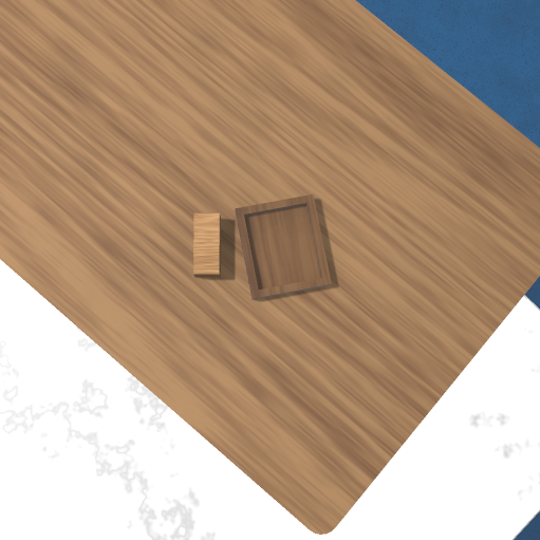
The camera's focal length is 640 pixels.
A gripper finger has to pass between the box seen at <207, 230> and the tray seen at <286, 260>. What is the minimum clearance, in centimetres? 1.4 cm
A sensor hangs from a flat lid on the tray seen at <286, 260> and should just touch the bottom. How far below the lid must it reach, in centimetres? 0.8 cm
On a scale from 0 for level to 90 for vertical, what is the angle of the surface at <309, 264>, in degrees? 0 degrees
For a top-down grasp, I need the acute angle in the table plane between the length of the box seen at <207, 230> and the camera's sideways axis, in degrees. 90 degrees
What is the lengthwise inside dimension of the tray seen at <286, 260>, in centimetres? 6.7 cm
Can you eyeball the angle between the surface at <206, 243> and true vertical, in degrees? 90 degrees
